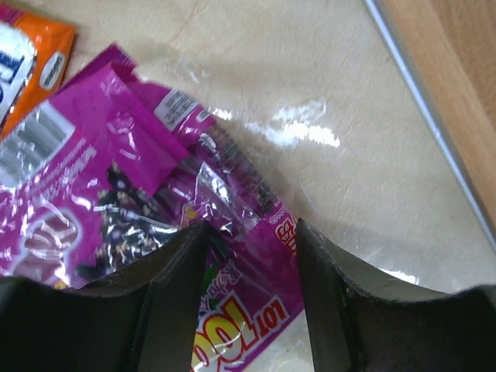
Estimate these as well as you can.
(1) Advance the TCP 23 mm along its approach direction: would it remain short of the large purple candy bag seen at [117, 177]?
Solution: no
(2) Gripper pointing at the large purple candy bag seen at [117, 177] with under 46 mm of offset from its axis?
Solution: no
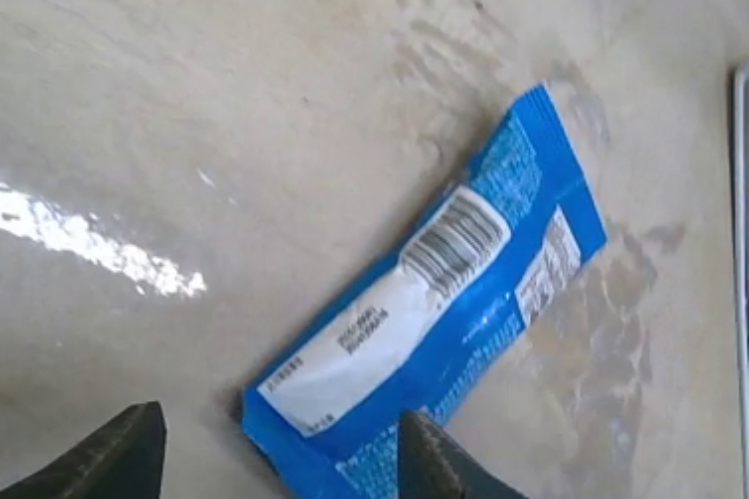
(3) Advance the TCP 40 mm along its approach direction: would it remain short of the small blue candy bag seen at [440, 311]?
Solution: yes
